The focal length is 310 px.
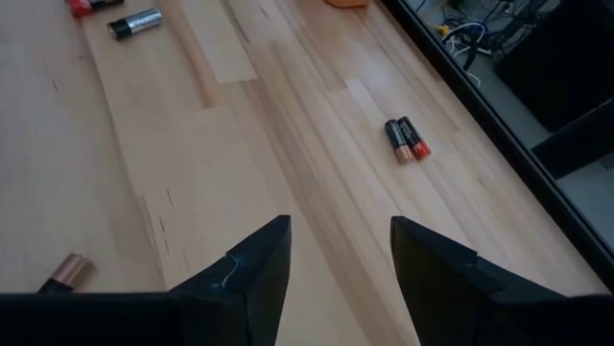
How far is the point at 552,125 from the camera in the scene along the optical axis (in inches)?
80.07

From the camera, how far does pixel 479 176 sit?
346mm

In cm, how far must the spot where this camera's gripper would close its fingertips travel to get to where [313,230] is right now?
14.5

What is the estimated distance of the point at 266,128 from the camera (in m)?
0.29

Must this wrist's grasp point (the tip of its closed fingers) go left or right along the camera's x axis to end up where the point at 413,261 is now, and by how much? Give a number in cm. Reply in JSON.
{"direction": "right", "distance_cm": 1.8}

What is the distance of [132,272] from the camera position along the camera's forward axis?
0.649ft

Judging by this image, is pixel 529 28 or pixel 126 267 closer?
pixel 126 267

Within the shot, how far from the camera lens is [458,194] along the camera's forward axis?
322mm

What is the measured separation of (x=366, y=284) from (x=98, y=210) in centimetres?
20.0

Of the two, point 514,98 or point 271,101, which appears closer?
point 271,101

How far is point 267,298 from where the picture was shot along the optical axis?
0.07m

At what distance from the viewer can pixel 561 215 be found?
345 mm

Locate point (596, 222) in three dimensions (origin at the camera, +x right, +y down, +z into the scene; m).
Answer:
(1.593, 0.264, 1.720)

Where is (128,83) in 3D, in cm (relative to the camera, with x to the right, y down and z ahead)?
(-15.5, -7.8, 26.3)

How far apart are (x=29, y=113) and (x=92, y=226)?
102 mm

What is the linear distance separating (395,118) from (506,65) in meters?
2.29

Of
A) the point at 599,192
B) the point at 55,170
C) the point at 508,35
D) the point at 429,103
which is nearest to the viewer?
the point at 55,170

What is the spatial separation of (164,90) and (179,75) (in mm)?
23

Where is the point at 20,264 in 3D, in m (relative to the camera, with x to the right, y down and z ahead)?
(-0.171, 0.053, 0.182)

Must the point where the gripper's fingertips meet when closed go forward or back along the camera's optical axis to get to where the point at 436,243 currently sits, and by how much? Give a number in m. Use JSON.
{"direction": "back", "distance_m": 0.029}

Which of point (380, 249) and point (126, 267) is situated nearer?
point (126, 267)

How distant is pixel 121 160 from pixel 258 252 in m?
0.20

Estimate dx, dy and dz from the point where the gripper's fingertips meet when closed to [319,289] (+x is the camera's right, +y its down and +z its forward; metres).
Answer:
(-0.003, 0.066, 0.121)

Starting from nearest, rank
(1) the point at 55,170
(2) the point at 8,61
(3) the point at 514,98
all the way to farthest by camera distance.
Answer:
(1) the point at 55,170 < (2) the point at 8,61 < (3) the point at 514,98

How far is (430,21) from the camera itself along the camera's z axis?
2.28 metres

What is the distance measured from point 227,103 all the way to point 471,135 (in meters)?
0.29

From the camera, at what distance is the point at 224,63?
30.9 centimetres
